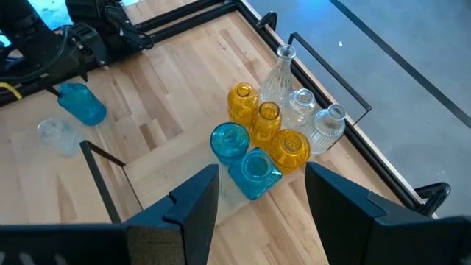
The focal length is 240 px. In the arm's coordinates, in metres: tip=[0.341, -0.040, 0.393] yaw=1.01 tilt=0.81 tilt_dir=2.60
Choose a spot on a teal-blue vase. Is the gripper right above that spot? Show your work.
Teal-blue vase: at (255, 175)
Going straight down, the gripper lands at: (249, 231)
Offset right in the picture ≈ 0.008 m
Offset up in the picture ≈ 0.066 m
Picture right, in the arm's axes = (cos(yaw), sin(yaw)) = (cos(1.01), sin(1.01)) = (0.532, 0.847)
Picture up, in the arm's axes = (-sin(yaw), cos(yaw)) = (-0.847, 0.532)
Move = offset right × picture right + offset up × picture up = 0.008 × (0.532, 0.847) + 0.066 × (-0.847, 0.532) = (-0.052, 0.042) m
Goal = tip + move = (0.341, -0.040) + (-0.052, 0.042) = (0.289, 0.002) m
Length of the move = √((-0.052)² + 0.042²) = 0.067 m
Lined up (within 0.02 m)? 0.067 ≥ 0.02, so no
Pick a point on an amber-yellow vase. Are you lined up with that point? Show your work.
Amber-yellow vase: at (290, 147)
Going straight down, the gripper lands at: (249, 231)
Offset right in the picture ≈ 0.068 m
Offset up in the picture ≈ 0.121 m
Picture right, in the arm's axes = (cos(yaw), sin(yaw)) = (cos(1.01), sin(1.01)) = (0.532, 0.847)
Picture up, in the arm's axes = (-sin(yaw), cos(yaw)) = (-0.847, 0.532)
Move = offset right × picture right + offset up × picture up = 0.068 × (0.532, 0.847) + 0.121 × (-0.847, 0.532) = (-0.066, 0.122) m
Goal = tip + move = (0.341, -0.040) + (-0.066, 0.122) = (0.275, 0.082) m
Length of the move = √((-0.066)² + 0.122²) = 0.139 m
Lined up (within 0.02 m)? 0.139 ≥ 0.02, so no
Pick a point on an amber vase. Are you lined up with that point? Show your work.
Amber vase: at (266, 126)
Going straight down, the gripper lands at: (249, 231)
Offset right in the picture ≈ 0.030 m
Offset up in the picture ≈ 0.162 m
Picture right, in the arm's axes = (cos(yaw), sin(yaw)) = (cos(1.01), sin(1.01)) = (0.532, 0.847)
Picture up, in the arm's axes = (-sin(yaw), cos(yaw)) = (-0.847, 0.532)
Move = offset right × picture right + offset up × picture up = 0.030 × (0.532, 0.847) + 0.162 × (-0.847, 0.532) = (-0.121, 0.112) m
Goal = tip + move = (0.341, -0.040) + (-0.121, 0.112) = (0.220, 0.072) m
Length of the move = √((-0.121)² + 0.112²) = 0.165 m
Lined up (within 0.02 m)? 0.165 ≥ 0.02, so no
